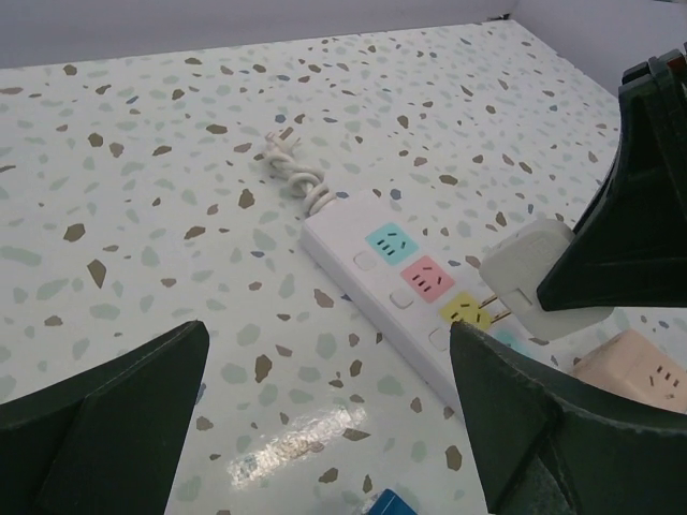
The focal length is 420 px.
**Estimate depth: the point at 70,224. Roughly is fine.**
approximately 334 mm

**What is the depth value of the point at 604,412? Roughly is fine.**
approximately 70 mm

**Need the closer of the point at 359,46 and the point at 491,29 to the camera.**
the point at 359,46

